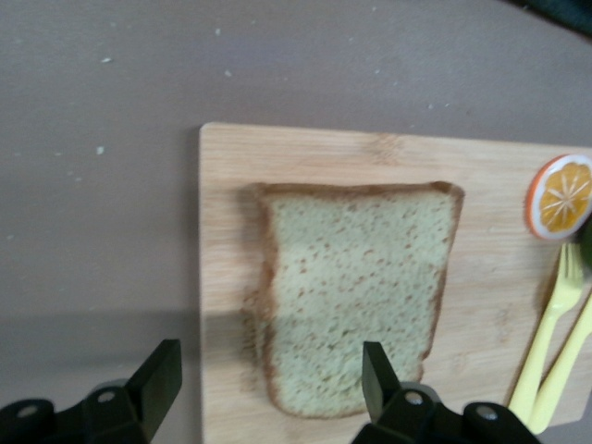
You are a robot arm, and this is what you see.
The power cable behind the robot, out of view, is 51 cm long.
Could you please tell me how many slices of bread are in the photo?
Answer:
One slice
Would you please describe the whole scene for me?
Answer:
A slice of bread with a brown crust lies on a light wooden board, which rests on a grey surface with a few pale specks. To the right are an orange citrus slice and pale yellow utensils, including a fork. Two black gripper fingers reach in from the bottom edge.
Point <480, 121> further away than point <117, 401>? True or false?
Answer:
True
If I drew a straight line from point <52, 413> to the bare speckled bread slice at <356, 291>, how long would it be?
Answer:
About 5.5 inches
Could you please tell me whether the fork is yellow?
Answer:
Yes, the fork is pale yellow.
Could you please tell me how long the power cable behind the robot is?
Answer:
The power cable is 51 cm long.
Is point <52, 413> located more distant from the camera compared to the bare speckled bread slice at <356, 291>? True or false?
Answer:
False
